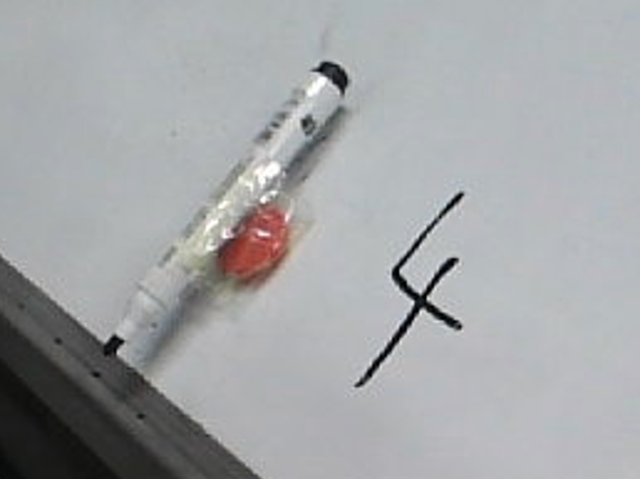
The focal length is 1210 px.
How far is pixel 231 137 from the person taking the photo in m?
0.47

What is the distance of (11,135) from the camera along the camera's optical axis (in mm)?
558

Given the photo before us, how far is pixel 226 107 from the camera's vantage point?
48.2 centimetres

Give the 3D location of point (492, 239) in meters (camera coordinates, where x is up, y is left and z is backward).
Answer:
(0.000, -0.053, -0.379)

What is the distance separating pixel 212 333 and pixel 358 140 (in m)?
0.09

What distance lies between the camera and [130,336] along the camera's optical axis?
17.22 inches

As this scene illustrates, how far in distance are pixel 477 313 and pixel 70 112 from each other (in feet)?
0.81

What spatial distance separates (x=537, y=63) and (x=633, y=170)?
60 mm

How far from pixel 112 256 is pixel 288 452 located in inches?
5.27

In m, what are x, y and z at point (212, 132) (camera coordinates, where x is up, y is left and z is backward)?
(0.042, 0.043, -0.479)

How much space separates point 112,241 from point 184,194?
36 millimetres

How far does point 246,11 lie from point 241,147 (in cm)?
7.4

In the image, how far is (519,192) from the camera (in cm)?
38.4

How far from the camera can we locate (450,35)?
17.17 inches

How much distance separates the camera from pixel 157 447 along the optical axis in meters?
0.40

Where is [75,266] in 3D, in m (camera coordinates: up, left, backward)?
(-0.011, 0.097, -0.478)

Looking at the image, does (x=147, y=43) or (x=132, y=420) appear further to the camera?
(x=147, y=43)

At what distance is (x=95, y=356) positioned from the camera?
1.448 feet

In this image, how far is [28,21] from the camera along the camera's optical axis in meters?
0.60
